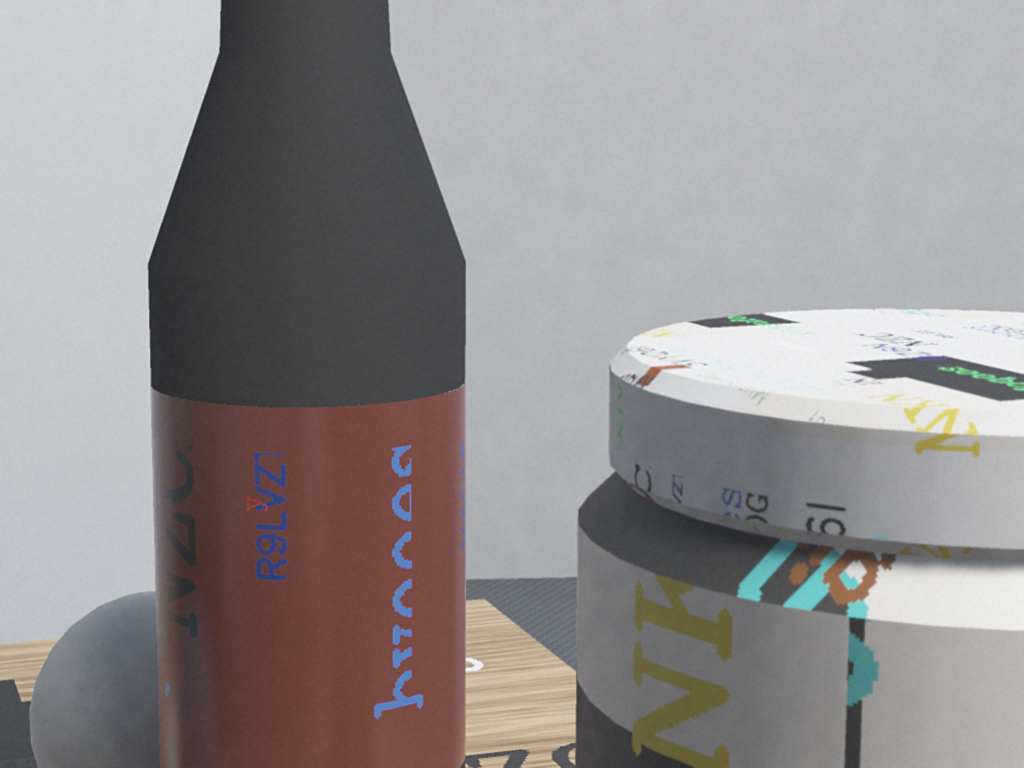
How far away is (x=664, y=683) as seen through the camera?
20.6 cm

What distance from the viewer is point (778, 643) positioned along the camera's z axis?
195 mm

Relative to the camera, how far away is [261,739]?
1.177ft

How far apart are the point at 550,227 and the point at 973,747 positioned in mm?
2829

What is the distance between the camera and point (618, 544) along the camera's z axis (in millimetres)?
214

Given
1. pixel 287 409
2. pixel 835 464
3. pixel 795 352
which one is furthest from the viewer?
pixel 287 409

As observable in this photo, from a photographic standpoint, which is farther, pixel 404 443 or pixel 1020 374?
pixel 404 443

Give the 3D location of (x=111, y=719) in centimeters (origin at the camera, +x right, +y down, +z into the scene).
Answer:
(-8.5, 7.1, 41.8)

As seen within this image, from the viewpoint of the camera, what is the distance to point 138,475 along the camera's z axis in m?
0.771

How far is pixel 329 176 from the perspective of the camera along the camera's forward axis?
34.8cm

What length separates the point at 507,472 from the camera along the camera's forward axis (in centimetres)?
306.0

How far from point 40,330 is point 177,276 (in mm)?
414

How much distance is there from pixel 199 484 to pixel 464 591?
0.058 meters

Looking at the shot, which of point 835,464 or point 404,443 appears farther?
point 404,443

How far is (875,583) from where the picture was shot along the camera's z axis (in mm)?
192

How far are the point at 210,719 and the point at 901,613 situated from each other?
20.1cm

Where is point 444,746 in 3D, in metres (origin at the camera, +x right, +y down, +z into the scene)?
(-0.013, 0.069, 0.374)

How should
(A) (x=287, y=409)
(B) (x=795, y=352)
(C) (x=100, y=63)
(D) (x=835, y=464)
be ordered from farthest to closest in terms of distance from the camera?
(C) (x=100, y=63) > (A) (x=287, y=409) > (B) (x=795, y=352) > (D) (x=835, y=464)

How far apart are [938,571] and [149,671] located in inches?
10.36

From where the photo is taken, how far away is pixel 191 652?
0.363 meters

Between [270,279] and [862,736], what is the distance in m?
0.179

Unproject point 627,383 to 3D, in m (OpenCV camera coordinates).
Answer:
(0.013, 0.000, 0.217)

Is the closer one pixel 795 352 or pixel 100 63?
pixel 795 352
